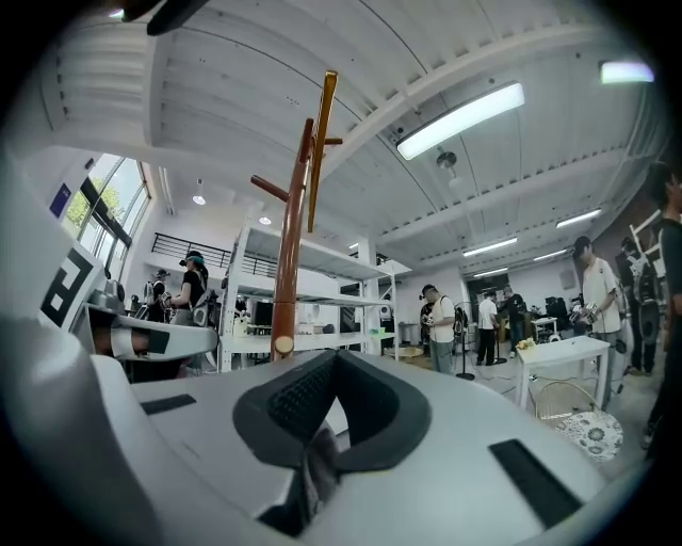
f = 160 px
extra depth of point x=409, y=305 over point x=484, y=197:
2.9 m
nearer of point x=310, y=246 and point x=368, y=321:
point x=310, y=246
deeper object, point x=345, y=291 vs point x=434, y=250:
point x=345, y=291
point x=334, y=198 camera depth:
2.3 m
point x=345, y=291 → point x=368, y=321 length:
2.6 m
